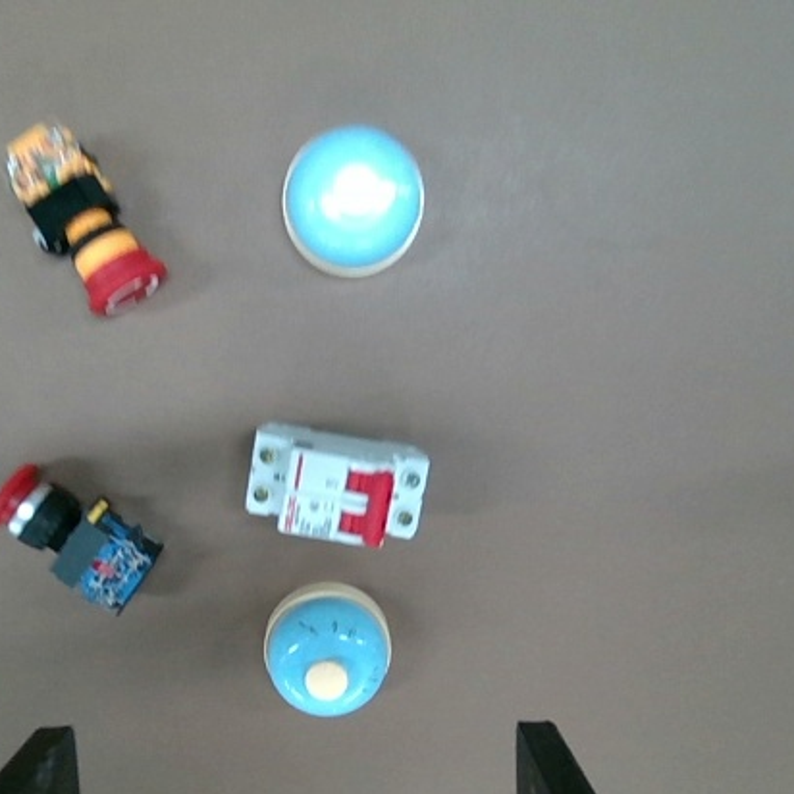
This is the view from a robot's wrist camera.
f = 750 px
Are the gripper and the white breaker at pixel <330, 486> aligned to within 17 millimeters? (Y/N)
N
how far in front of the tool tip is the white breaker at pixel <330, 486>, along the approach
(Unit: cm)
14.4
